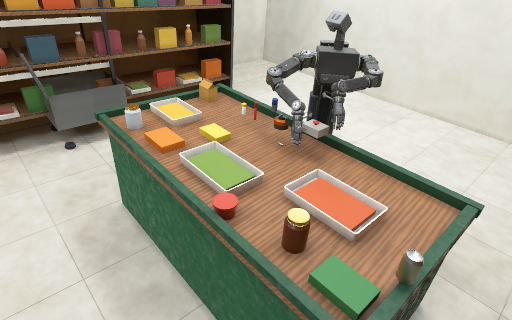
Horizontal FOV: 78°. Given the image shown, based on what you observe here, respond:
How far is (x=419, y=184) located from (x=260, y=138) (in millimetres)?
949

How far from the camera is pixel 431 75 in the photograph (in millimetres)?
4375

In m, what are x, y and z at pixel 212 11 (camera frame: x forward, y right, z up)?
(4.270, -0.583, 1.990)

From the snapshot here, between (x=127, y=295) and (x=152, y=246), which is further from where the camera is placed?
(x=152, y=246)

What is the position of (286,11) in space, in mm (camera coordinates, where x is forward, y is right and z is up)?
(5855, 560, 2729)

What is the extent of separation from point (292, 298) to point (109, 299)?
130.5cm

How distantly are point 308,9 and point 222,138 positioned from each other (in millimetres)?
4441

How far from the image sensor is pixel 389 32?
4.610m

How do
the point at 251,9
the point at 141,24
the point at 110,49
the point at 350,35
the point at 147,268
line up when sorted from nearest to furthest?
the point at 147,268
the point at 110,49
the point at 141,24
the point at 350,35
the point at 251,9

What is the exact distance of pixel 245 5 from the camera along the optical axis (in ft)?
19.127

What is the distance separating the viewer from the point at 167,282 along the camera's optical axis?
197.2 centimetres

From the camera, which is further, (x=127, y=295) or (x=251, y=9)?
(x=251, y=9)

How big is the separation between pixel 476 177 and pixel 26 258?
3.933m

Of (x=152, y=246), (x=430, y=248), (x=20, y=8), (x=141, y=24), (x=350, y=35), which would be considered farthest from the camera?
(x=350, y=35)

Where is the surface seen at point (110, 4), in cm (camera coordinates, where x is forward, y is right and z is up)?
(310.9, -142.0, 151.7)

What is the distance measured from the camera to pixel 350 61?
82.50 inches

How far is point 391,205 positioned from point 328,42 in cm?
126.0

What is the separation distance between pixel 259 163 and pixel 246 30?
496.9cm

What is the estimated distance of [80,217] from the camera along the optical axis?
2.405 m

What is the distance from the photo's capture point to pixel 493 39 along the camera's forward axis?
3753 mm

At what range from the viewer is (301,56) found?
6.918 feet

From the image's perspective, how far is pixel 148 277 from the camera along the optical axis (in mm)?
1994

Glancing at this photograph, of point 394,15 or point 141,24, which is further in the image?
point 394,15
